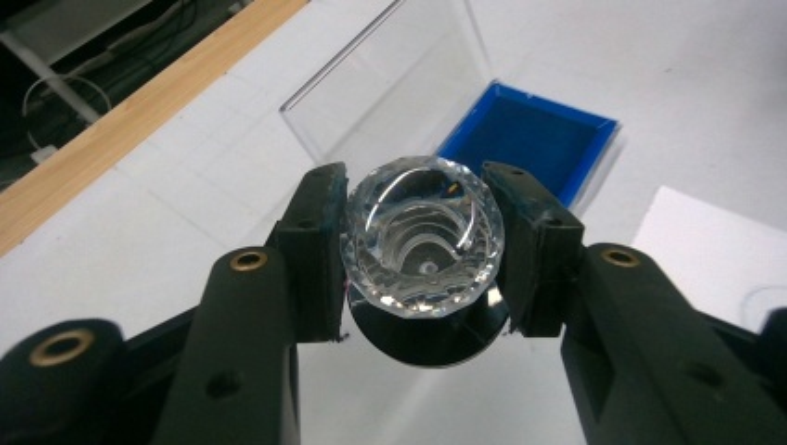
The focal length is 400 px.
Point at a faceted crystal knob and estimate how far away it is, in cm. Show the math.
Position in the image: (422, 230)
Endpoints: (423, 156), (423, 317)
Size in pixels = 317 - 156 = 161 px
Actual size ~ 3.8 cm
Distance from the camera = focal length * actual size / size in pixels = 400 * 3.8 / 161 = 9.4 cm
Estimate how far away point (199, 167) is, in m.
0.296
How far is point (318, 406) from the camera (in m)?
0.196
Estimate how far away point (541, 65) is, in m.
0.297
